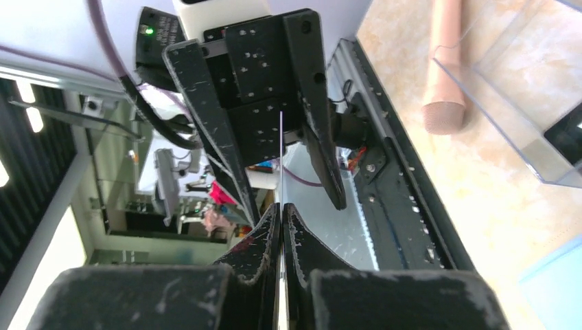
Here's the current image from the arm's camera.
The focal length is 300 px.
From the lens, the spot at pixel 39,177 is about three hundred sixty-seven centimetres away.
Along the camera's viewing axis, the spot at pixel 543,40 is twenty-eight centimetres out.
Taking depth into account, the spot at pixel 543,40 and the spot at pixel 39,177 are four hundred eighty centimetres apart.
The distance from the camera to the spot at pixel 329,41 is seventy-five centimetres.
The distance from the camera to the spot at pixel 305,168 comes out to eighty-five centimetres.
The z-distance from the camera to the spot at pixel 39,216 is three hundred seventy-seven centimetres.
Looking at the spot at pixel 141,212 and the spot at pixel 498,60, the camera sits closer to the spot at pixel 498,60.
